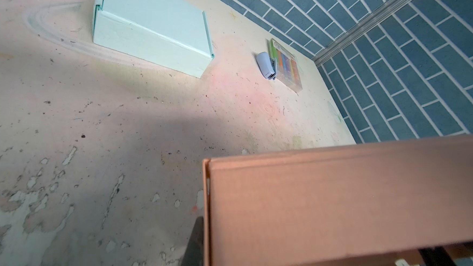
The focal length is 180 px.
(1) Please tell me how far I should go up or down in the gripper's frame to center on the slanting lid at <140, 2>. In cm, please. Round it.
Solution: Up: 11 cm
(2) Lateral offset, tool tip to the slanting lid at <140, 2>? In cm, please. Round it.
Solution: Left: 9 cm
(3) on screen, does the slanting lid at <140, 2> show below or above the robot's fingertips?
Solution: Above
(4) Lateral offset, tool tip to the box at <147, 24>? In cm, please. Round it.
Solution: Left: 7 cm
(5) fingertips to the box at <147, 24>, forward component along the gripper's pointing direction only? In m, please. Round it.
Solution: 0.18 m
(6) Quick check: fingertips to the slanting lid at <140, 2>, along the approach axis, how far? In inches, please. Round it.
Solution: 8 in
